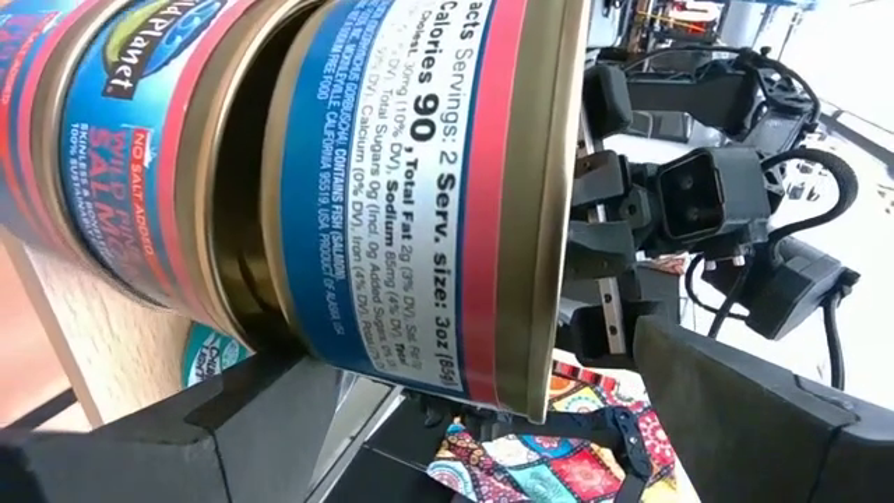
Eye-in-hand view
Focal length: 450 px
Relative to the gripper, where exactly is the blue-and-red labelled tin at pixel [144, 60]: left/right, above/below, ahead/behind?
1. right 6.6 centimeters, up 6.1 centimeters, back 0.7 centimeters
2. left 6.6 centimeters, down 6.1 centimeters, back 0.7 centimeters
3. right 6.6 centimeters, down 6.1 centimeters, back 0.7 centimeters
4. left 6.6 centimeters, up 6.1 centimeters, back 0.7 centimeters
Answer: 4
